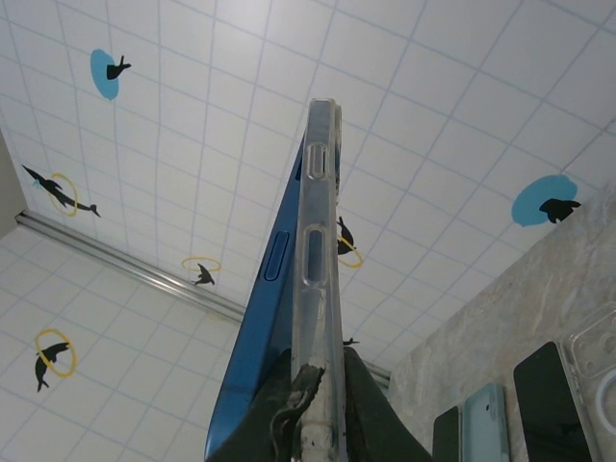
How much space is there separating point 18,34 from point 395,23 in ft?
1.872

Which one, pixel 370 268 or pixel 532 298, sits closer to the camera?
pixel 532 298

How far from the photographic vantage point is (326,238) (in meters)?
0.099

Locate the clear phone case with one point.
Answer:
(318,242)

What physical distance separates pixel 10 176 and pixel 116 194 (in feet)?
0.875

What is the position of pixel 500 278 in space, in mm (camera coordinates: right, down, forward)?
(286, 71, 569)

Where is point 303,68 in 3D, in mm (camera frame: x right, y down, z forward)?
(-10, -206, 476)

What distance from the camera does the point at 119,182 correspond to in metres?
0.732

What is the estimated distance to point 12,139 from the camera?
2.436 feet

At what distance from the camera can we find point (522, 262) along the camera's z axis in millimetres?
530

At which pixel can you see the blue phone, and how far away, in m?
(258, 328), 0.088 m

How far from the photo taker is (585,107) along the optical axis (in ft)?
1.335

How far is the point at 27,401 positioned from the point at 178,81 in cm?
63.5

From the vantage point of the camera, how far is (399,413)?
710mm

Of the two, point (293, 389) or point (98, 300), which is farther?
point (98, 300)

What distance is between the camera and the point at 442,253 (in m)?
0.605

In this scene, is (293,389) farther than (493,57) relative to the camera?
No

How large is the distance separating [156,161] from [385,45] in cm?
43.8

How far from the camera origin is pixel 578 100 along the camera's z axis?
1.328 ft
